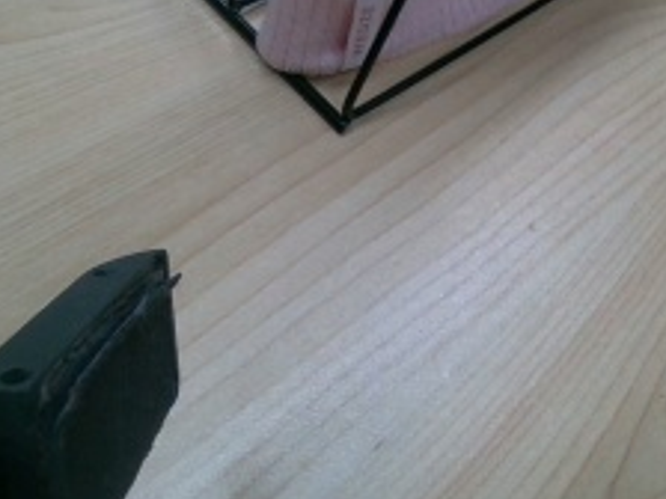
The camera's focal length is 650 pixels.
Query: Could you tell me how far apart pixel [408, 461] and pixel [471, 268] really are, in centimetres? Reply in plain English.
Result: roughly 5.8 cm
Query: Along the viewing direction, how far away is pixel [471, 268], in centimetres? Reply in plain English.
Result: I'd estimate 18.4 cm.
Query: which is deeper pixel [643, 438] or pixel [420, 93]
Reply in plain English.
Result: Pixel [420, 93] is more distant.
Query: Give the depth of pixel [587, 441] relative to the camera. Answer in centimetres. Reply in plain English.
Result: I'd estimate 16.1 cm.
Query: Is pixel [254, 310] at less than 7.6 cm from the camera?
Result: no
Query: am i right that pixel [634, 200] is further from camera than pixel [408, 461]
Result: yes
